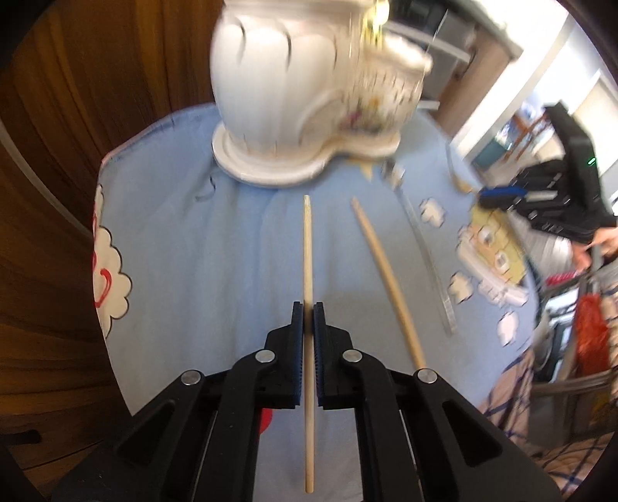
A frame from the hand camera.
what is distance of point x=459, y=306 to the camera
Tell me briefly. From where the picture was taken, point x=459, y=306 is about 18.0 centimeters away.
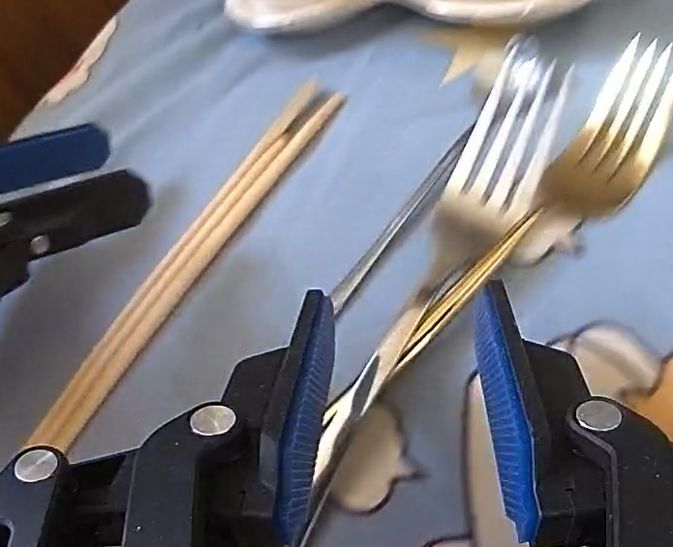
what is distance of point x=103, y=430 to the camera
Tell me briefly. From where the picture was taken, point x=103, y=430 is about 17.1 centimeters away.
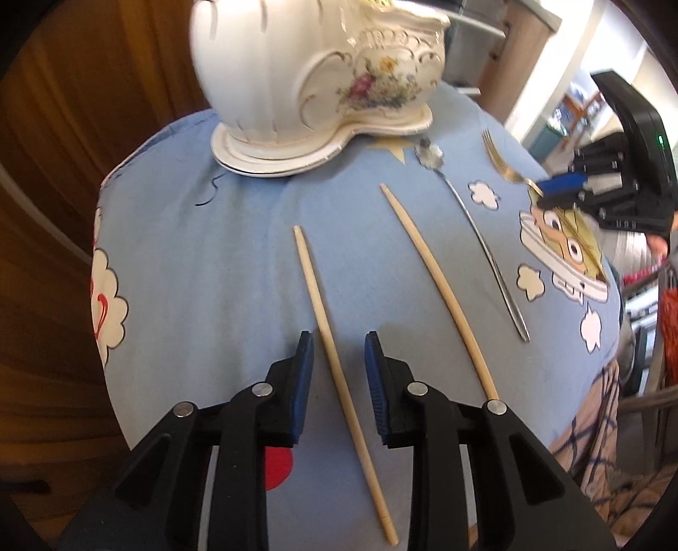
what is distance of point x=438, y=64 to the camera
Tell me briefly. From where the picture was taken, point x=438, y=64 is about 12.1 centimeters away.
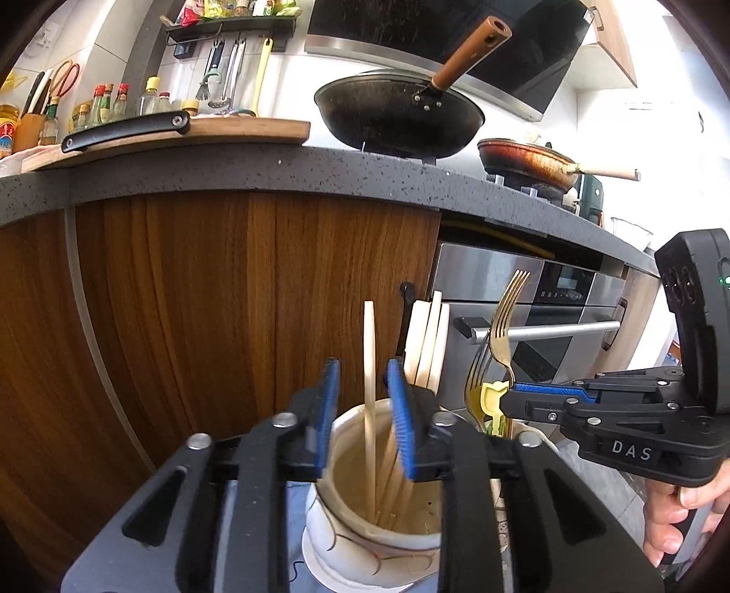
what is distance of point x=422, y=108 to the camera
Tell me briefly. From where the picture was taken, point x=422, y=108 is about 37.9 centimeters away.
